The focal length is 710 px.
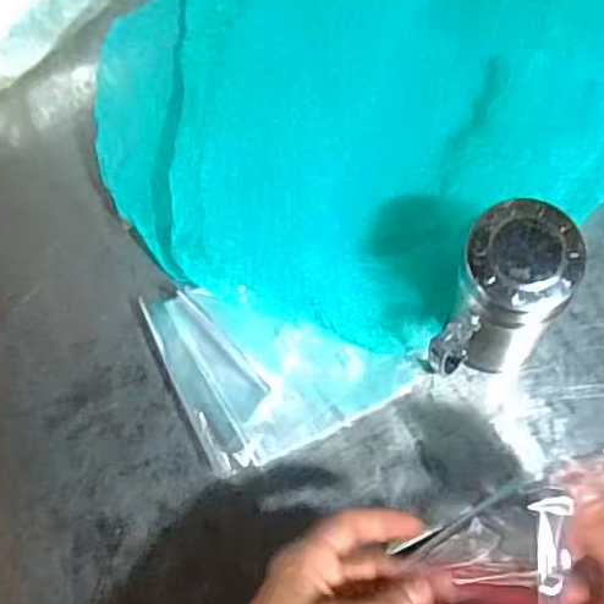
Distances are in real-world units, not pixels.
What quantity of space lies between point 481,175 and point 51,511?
0.407 metres

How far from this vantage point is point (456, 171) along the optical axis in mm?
553

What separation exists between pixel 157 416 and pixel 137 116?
0.231 metres

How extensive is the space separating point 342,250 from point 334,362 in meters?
0.087

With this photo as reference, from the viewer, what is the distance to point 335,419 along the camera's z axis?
0.539 meters

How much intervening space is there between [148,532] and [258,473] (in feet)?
0.297

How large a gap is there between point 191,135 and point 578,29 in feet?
1.007

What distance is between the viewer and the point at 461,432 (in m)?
0.538

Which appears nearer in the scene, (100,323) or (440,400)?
(440,400)

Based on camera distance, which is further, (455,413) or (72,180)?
(72,180)

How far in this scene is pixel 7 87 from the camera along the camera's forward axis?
2.273 ft

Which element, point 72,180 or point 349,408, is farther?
point 72,180

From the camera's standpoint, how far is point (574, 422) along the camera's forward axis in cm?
52.8

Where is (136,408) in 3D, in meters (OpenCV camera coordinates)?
(-0.124, 0.087, 0.569)

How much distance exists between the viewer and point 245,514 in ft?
1.757

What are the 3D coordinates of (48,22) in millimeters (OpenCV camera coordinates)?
(-199, -220, 663)

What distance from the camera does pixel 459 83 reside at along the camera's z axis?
0.576 m

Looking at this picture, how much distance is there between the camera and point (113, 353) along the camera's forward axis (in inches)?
23.33

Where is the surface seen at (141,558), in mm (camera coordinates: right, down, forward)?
(-114, 190, 520)

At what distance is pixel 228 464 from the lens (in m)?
0.518

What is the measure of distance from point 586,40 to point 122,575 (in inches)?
20.89
